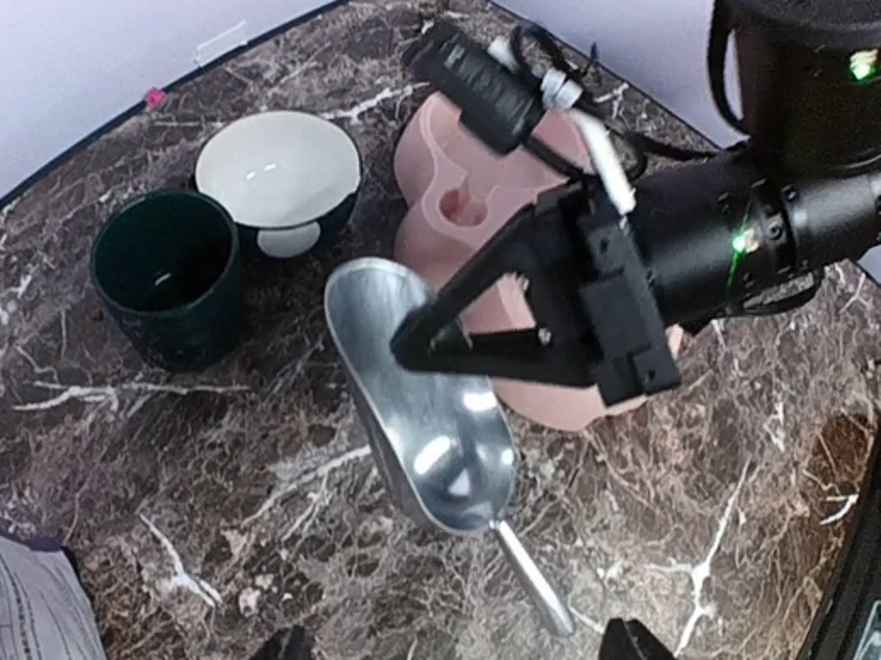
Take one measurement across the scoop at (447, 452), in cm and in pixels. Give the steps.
True size ≈ 5.5 cm
Edge pixels: (384, 475), (509, 430)
Size in the image = √((509 − 384)² + (475 − 430)²) = 133 px
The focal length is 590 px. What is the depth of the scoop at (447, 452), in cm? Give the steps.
Distance = focal length × true size ÷ size in the image = 590 × 5.5 ÷ 133 = 24.4 cm
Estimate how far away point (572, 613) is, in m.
0.33
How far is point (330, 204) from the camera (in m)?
0.36
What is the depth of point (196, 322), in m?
0.30
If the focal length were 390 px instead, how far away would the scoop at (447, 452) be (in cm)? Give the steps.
Distance = focal length × true size ÷ size in the image = 390 × 5.5 ÷ 133 = 16.1 cm
